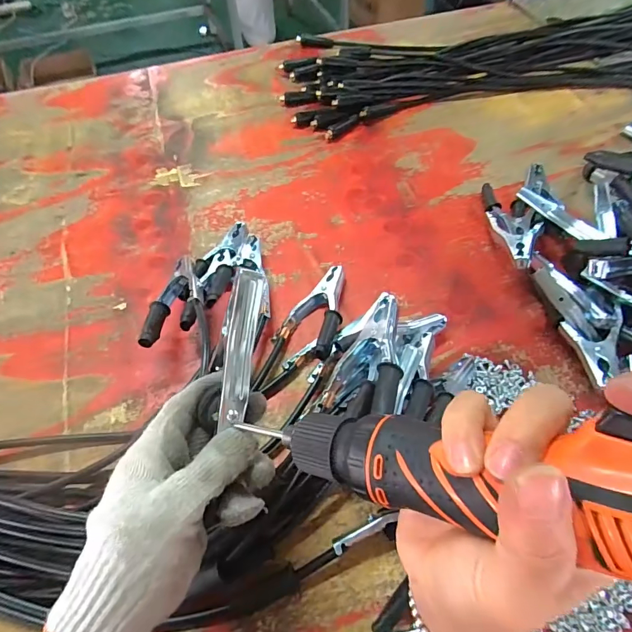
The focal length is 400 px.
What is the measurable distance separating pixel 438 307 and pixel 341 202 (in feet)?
0.77

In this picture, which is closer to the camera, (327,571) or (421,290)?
(327,571)

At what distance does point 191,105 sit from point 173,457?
79.2 centimetres

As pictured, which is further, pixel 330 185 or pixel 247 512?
pixel 330 185

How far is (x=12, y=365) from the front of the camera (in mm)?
501

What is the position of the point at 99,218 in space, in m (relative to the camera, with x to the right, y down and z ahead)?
(-0.350, -0.158, 0.644)

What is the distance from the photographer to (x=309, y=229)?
60.4cm

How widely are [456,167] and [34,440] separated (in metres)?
0.72

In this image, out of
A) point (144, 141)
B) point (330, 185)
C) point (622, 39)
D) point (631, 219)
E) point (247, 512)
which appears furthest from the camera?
point (622, 39)

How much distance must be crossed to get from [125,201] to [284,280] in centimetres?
32.7

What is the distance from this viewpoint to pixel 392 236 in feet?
1.93

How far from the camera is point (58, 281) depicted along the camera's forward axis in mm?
572

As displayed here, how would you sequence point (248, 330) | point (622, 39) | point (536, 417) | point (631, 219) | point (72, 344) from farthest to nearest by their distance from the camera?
point (622, 39) → point (72, 344) → point (631, 219) → point (248, 330) → point (536, 417)

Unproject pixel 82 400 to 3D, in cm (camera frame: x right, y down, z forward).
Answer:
(-27.5, 9.9, 47.1)

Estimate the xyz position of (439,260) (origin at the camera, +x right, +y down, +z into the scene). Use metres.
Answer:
(0.173, -0.078, 0.561)

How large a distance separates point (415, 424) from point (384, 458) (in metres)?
0.02

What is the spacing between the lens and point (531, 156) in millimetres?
684

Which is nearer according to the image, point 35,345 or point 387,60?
point 35,345

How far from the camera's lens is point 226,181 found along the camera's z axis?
68.0 cm

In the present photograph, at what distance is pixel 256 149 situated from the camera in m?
0.72

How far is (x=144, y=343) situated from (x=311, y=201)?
0.34 metres

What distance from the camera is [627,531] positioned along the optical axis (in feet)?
0.37

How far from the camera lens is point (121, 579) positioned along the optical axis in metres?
0.20
